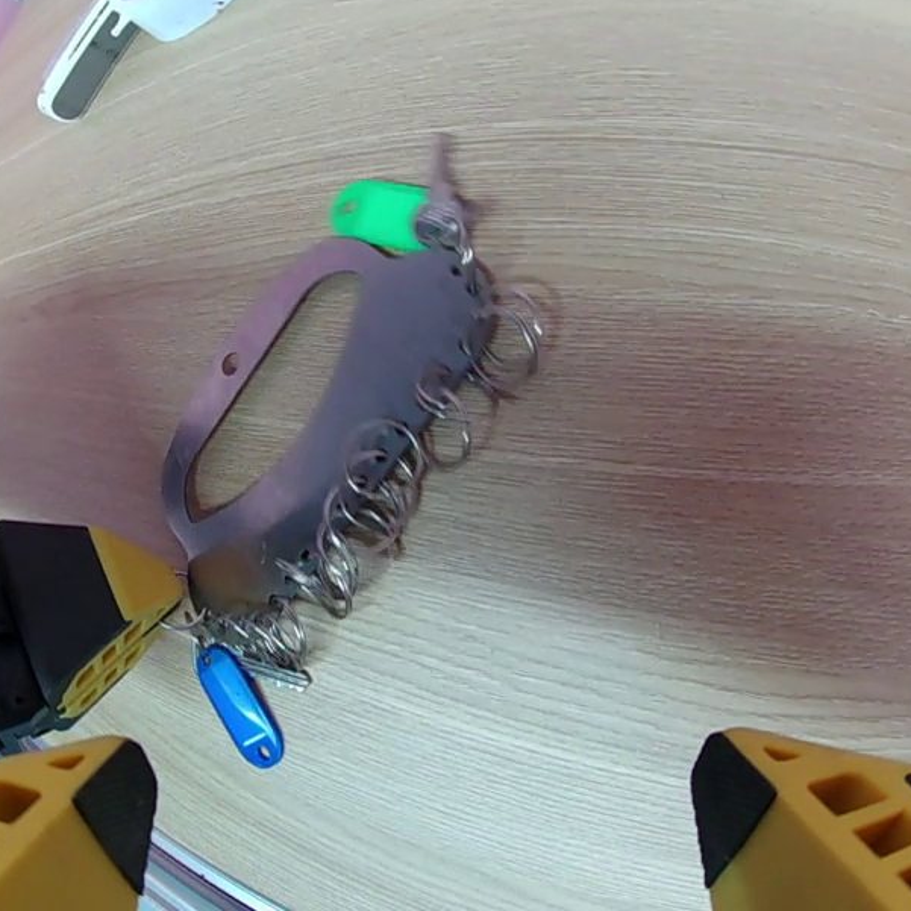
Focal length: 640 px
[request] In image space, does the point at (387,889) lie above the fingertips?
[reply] No.
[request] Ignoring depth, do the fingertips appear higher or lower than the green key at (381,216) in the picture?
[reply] The fingertips are lower in the picture.
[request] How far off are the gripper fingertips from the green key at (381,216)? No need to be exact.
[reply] Around 6 inches, I'd say.
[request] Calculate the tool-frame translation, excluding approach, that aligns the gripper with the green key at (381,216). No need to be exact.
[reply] Shift 1 inch left and 3 inches up.
